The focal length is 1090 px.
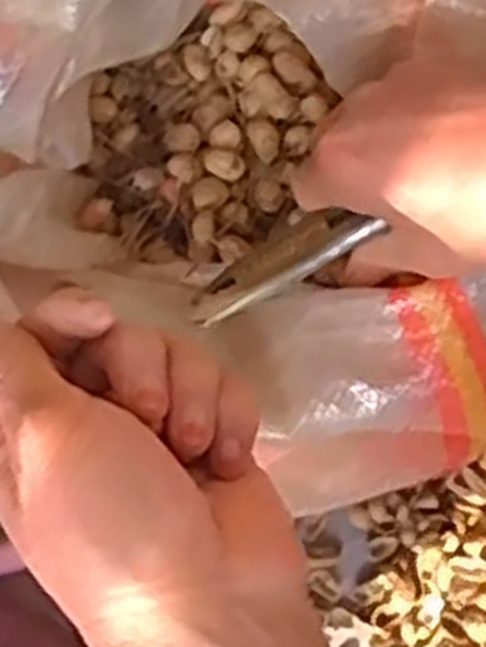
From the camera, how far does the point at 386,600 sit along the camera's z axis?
725mm

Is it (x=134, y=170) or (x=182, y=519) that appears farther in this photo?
(x=134, y=170)

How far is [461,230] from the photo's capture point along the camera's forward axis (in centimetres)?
35.7

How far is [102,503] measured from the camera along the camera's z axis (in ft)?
0.904

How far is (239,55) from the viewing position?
473 millimetres

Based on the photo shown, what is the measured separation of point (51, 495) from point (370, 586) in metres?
0.483

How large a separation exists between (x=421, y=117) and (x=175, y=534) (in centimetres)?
16.3

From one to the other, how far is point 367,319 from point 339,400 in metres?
0.032

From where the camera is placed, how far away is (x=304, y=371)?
42.1cm

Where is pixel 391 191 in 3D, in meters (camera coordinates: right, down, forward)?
(0.050, -0.045, 0.364)

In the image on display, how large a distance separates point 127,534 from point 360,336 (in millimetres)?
162

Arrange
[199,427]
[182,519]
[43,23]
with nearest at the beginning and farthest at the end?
[182,519], [199,427], [43,23]

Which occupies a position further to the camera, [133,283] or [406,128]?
[133,283]

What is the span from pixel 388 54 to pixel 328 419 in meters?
0.149

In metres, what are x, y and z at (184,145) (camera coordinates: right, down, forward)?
(-0.025, -0.077, 0.464)

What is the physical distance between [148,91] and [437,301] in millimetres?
167

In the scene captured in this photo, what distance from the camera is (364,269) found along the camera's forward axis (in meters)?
0.422

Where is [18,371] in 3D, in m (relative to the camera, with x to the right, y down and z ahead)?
(-0.062, 0.013, 0.306)

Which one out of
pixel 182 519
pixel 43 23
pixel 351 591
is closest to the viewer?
pixel 182 519

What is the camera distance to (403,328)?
400 millimetres

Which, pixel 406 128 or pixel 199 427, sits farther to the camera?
pixel 406 128

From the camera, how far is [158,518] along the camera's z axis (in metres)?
0.278

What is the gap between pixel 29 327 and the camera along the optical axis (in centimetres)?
32.6
